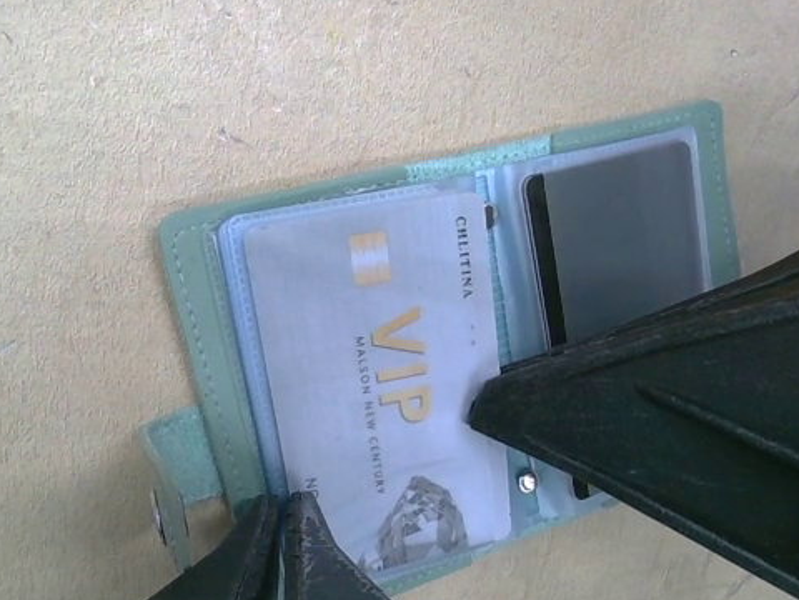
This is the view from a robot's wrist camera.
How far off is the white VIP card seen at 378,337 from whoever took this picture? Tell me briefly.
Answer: The depth is 5.8 inches.
